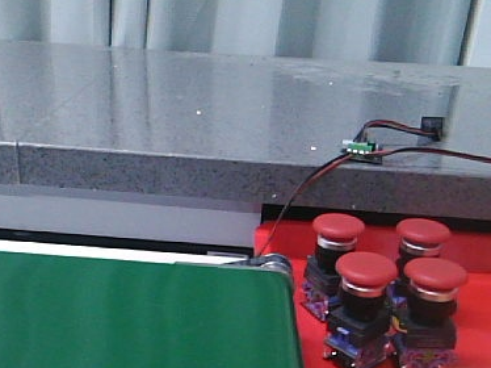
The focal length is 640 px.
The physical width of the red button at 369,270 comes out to 1.5 in.
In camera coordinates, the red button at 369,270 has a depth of 16.1 in.
